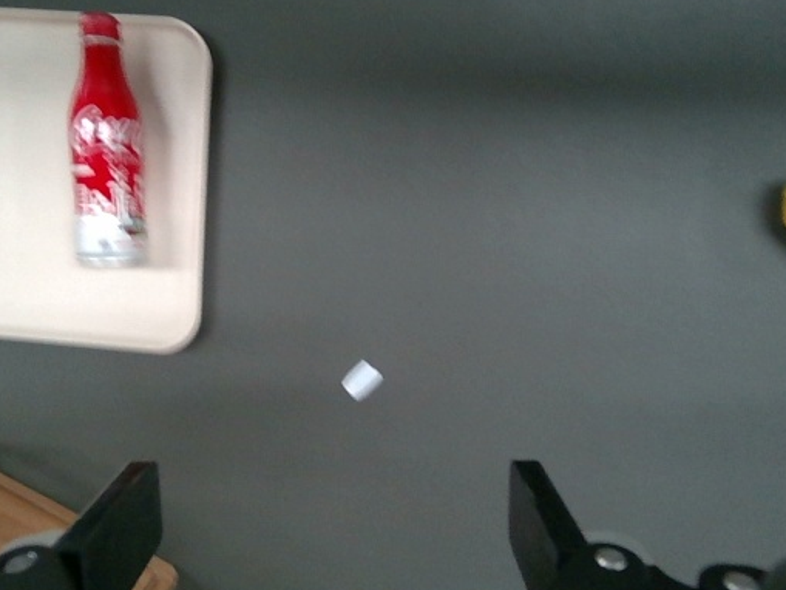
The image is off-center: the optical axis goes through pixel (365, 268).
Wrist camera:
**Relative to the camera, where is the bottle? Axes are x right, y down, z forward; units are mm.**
(-195, -108, 445)

